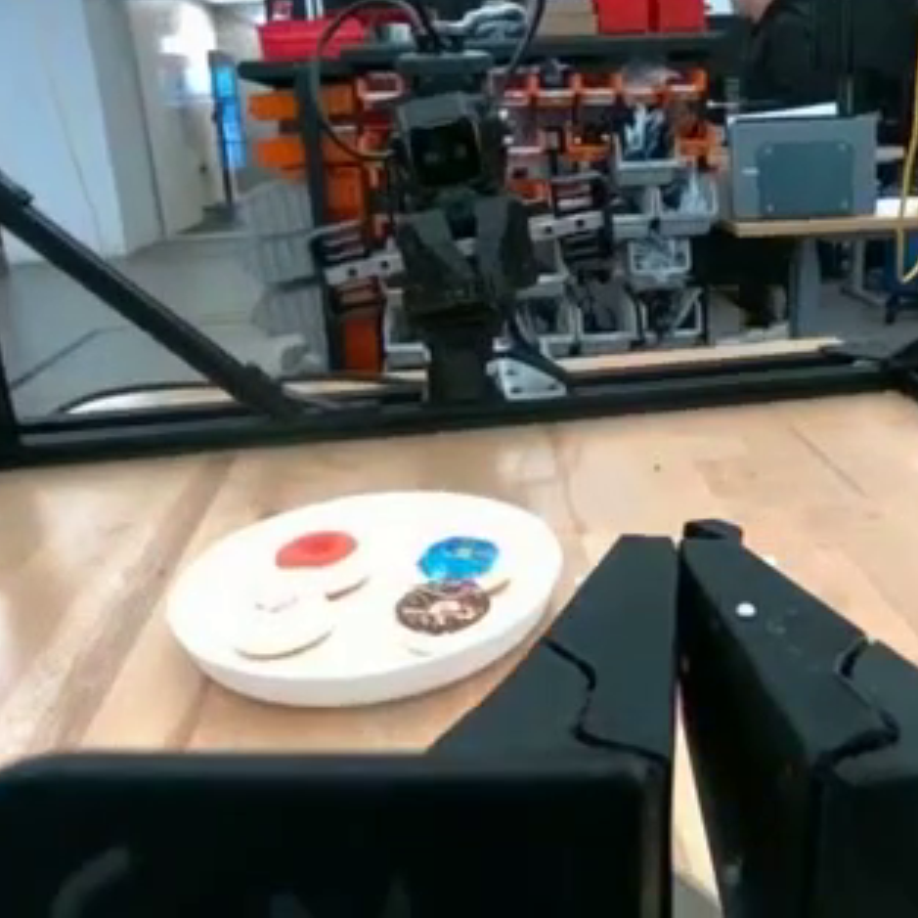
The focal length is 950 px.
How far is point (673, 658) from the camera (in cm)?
7.2
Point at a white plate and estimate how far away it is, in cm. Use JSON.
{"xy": [362, 667], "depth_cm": 41.4}
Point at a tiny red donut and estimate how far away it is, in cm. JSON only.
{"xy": [318, 549], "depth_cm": 50.6}
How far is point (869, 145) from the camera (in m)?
2.186
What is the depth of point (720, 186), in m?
2.260
